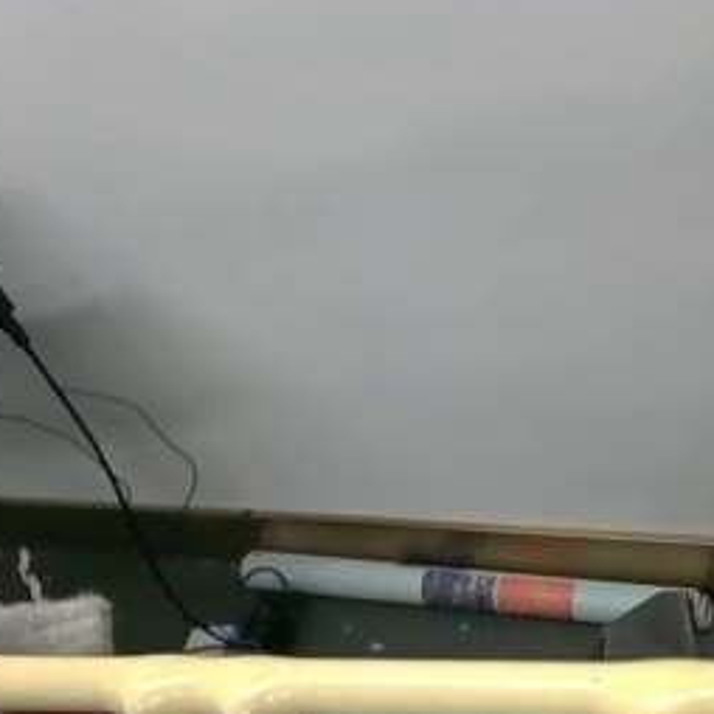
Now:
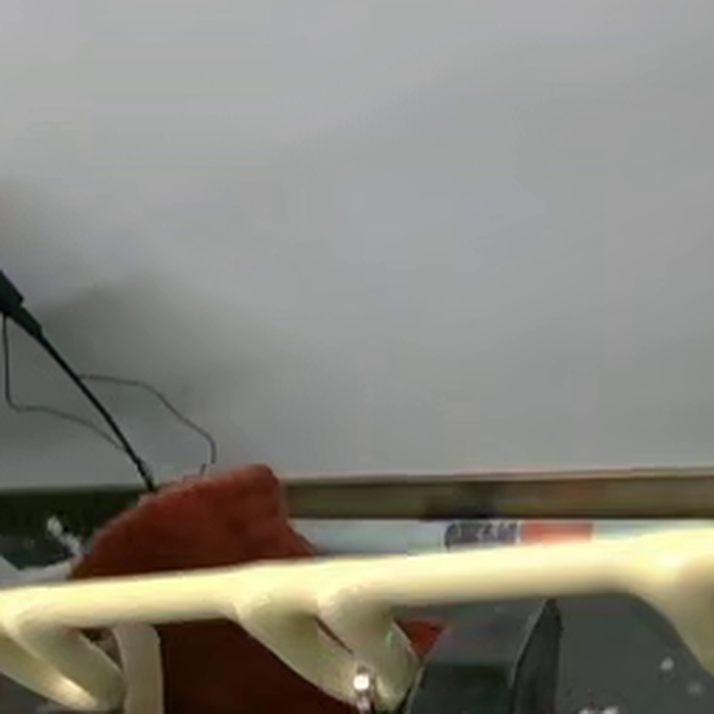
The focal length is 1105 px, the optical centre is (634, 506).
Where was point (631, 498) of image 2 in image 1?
[612, 561]
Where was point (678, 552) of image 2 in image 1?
moved
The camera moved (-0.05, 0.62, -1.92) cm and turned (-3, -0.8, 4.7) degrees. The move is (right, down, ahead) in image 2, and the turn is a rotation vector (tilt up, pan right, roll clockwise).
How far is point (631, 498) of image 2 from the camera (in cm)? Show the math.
In image 1: (612, 561)
Lens distortion: small
With the camera's turn undone = (612, 561) rotated by (3, 0.8, -4.7) degrees = (630, 504)
Disparity in y = 504 - 498 = 6 px, too small to triangulate
Estimated depth ~ 118.0 cm
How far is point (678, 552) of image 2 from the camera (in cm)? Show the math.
In image 1: it moved, so can't triangulate
Estimated depth ~ 9.2 cm
